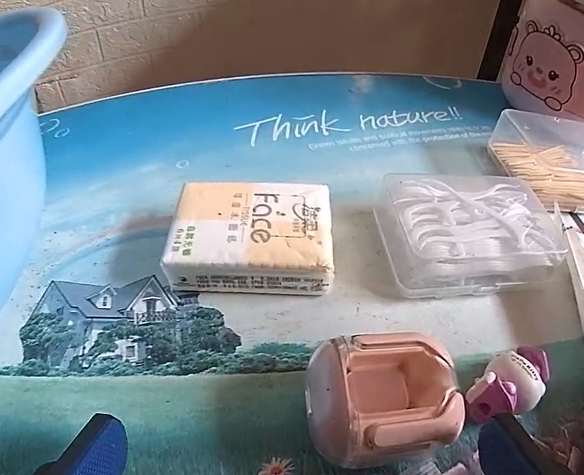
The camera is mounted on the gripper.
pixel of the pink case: 386,399
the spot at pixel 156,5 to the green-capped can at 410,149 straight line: No green-capped can in view.
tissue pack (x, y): 253,239
